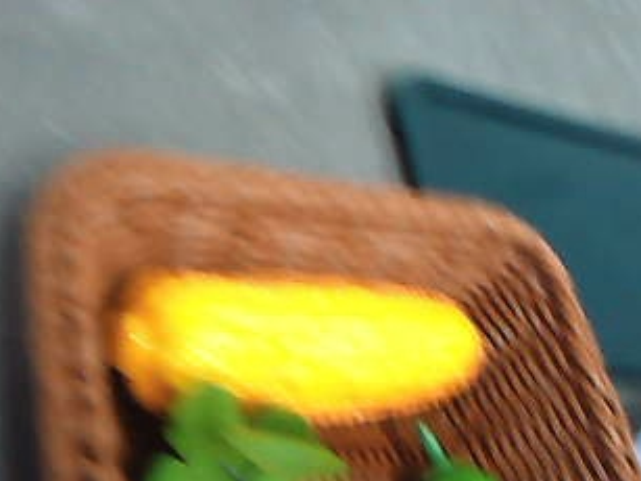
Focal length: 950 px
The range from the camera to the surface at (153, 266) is 30.6 cm.
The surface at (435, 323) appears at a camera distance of 32.5 cm.
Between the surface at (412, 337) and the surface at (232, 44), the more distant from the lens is the surface at (232, 44).
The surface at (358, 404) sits 30.6 cm from the camera.
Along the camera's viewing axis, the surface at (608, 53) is 60.7 cm out.
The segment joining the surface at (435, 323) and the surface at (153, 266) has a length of 9.6 cm.
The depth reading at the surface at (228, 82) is 42.5 cm.
